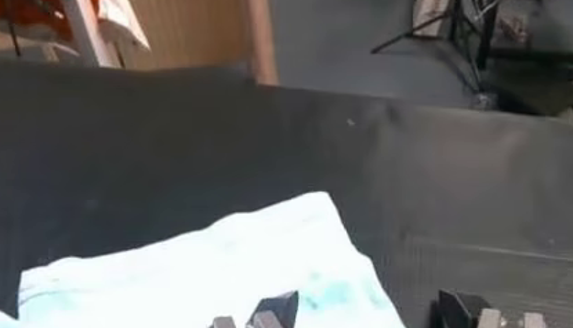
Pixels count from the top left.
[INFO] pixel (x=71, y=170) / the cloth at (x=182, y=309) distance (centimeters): 14
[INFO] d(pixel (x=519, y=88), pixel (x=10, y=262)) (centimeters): 197
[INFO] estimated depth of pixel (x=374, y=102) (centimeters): 36
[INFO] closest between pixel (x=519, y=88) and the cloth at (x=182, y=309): cloth at (x=182, y=309)
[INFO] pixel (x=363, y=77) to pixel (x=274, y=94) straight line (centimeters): 174
